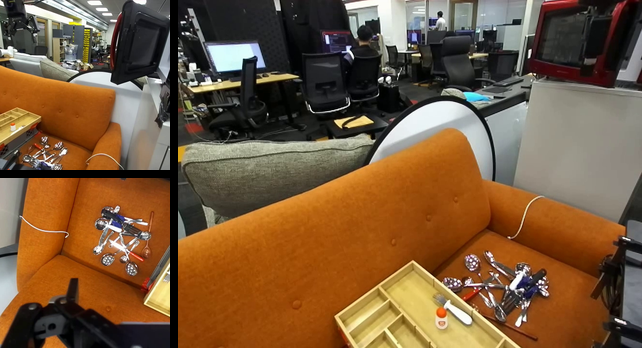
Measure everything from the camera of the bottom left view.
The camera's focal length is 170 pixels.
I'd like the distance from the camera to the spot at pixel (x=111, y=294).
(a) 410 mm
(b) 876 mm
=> b
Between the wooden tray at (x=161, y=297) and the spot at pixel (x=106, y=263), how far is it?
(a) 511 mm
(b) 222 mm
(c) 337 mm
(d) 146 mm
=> c
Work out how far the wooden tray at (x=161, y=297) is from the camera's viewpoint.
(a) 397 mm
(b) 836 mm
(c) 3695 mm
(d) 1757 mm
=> b
